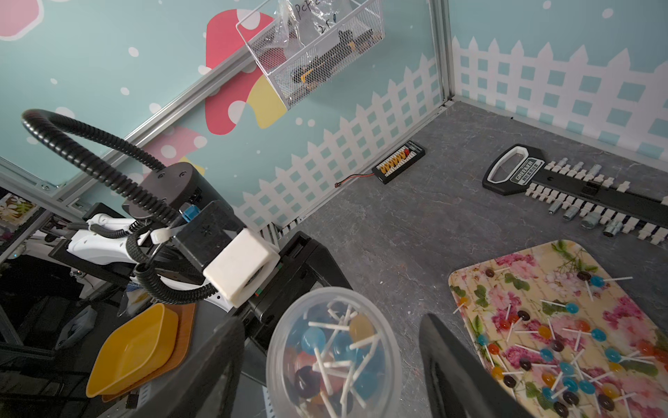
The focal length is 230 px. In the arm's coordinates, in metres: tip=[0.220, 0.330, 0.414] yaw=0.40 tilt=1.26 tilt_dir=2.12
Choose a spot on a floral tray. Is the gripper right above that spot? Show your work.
Floral tray: at (467, 289)
Where the gripper would land: (439, 415)
Gap right in the picture ≈ 0.098 m
Gap up in the picture ≈ 0.164 m
Picture right, in the arm's axes = (cos(yaw), sin(yaw)) = (cos(0.40), sin(0.40)) = (0.921, 0.389)
Picture up, in the arm's axes = (-sin(yaw), cos(yaw)) = (-0.389, 0.921)
Move = gap right × picture right + gap up × picture up = 0.098 × (0.921, 0.389) + 0.164 × (-0.389, 0.921) = (0.026, 0.189) m
New position = tip + move = (0.220, 0.330) + (0.026, 0.189) = (0.246, 0.519) m
Distance to move = √(0.026² + 0.189²) = 0.191 m
Lined up (within 0.02 m)? 0.191 ≥ 0.02, so no
